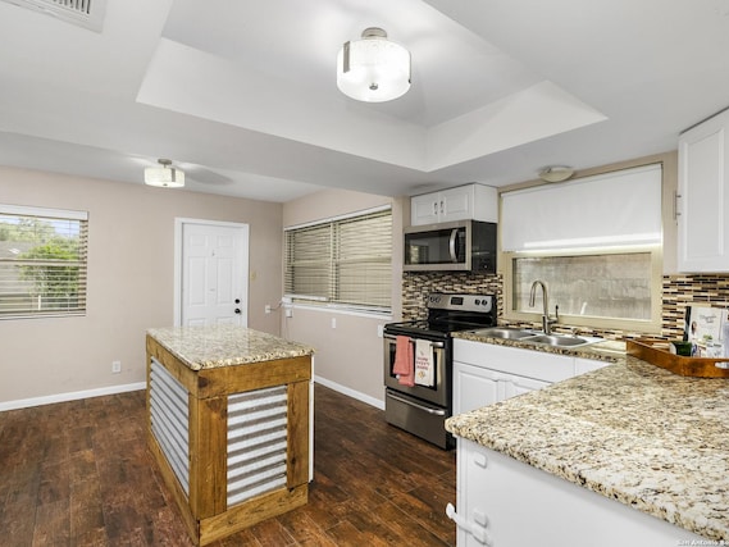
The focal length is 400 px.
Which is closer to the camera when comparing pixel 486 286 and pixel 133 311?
pixel 486 286

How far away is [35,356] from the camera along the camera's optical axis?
417cm

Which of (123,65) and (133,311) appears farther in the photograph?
(133,311)

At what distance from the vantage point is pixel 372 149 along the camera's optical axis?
2.70 m

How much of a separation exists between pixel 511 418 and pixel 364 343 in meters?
3.26

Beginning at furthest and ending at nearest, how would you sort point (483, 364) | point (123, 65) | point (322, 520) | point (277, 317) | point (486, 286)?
1. point (277, 317)
2. point (486, 286)
3. point (483, 364)
4. point (322, 520)
5. point (123, 65)

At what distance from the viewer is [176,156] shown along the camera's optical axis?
8.98 ft

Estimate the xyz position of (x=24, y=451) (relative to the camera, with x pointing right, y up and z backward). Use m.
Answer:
(-2.54, -1.33, -3.10)

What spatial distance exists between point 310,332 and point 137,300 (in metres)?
2.04

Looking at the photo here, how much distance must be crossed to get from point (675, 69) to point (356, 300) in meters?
3.57

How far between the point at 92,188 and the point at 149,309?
143cm

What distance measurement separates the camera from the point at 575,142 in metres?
2.33

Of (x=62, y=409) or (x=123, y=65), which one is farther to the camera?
(x=62, y=409)

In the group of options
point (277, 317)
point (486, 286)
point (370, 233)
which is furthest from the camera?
point (277, 317)

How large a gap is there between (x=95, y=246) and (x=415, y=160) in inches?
144

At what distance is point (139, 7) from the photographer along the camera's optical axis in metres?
1.33

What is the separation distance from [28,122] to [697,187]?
3.47 m

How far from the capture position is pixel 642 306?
260cm

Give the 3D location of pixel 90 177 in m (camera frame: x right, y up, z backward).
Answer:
(-2.92, 1.02, -4.40)

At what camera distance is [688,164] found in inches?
81.1

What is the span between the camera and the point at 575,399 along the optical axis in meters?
1.33

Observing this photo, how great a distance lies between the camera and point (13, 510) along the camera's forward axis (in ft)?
7.69

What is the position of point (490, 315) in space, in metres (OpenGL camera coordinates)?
(1.07, -0.36, -3.39)
